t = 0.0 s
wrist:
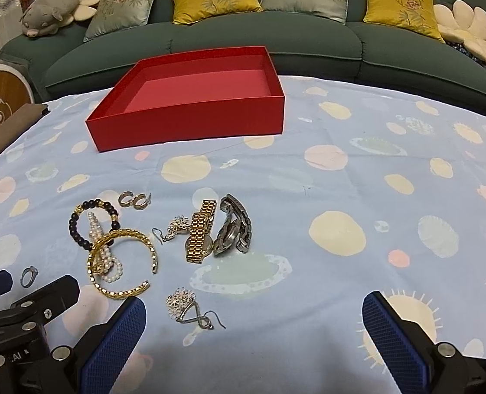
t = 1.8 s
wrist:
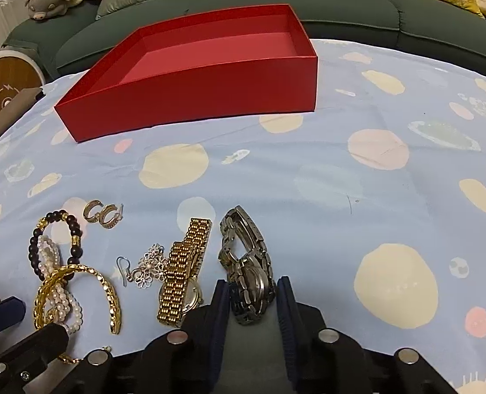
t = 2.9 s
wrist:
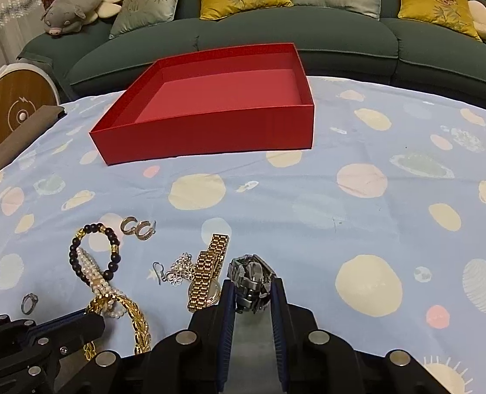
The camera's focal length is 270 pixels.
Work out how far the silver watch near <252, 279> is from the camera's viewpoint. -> The silver watch near <252, 279> sits 13.1 centimetres from the camera.
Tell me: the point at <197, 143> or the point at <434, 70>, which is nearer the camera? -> Of the point at <197, 143> and the point at <434, 70>, nearest the camera position is the point at <197, 143>.
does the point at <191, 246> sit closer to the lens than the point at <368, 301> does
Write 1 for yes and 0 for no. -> 0
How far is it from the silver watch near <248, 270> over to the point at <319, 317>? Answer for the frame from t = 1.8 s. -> The real-world distance between the silver watch near <248, 270> and the point at <319, 317> is approximately 4.5 centimetres.
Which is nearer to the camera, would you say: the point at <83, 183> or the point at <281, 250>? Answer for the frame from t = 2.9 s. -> When the point at <83, 183> and the point at <281, 250> are compared by distance to the camera, the closer is the point at <281, 250>.
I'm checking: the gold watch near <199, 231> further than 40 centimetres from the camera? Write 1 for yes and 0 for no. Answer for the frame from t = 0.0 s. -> 0
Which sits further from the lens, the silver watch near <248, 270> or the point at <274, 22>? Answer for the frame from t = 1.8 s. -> Between the point at <274, 22> and the silver watch near <248, 270>, the more distant from the lens is the point at <274, 22>.
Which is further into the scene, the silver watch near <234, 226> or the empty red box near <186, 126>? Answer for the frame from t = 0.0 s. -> From the camera's viewpoint, the farther of the silver watch near <234, 226> and the empty red box near <186, 126> is the empty red box.
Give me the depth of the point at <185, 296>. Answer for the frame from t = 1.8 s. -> The z-distance from the camera to the point at <185, 296> is 12.4 centimetres.
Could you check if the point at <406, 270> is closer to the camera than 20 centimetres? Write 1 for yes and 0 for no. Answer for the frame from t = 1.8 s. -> 1
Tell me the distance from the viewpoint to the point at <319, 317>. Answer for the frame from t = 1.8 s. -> The point at <319, 317> appears at a camera distance of 8.8 centimetres.
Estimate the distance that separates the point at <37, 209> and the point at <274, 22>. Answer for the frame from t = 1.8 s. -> The Euclidean distance from the point at <37, 209> to the point at <274, 22> measures 38.8 centimetres.
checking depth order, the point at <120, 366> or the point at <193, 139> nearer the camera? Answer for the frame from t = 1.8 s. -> Of the point at <120, 366> and the point at <193, 139>, the lower depth value goes to the point at <120, 366>.
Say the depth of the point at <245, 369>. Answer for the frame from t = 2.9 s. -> The z-distance from the camera to the point at <245, 369> is 13.3 centimetres.
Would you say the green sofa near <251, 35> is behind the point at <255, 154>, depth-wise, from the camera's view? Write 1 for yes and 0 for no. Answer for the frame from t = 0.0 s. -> 1
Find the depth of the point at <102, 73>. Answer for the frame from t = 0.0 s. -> The picture puts the point at <102, 73> at a depth of 92.4 centimetres.
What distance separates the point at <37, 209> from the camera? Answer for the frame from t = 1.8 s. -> The point at <37, 209> appears at a camera distance of 18.9 centimetres.
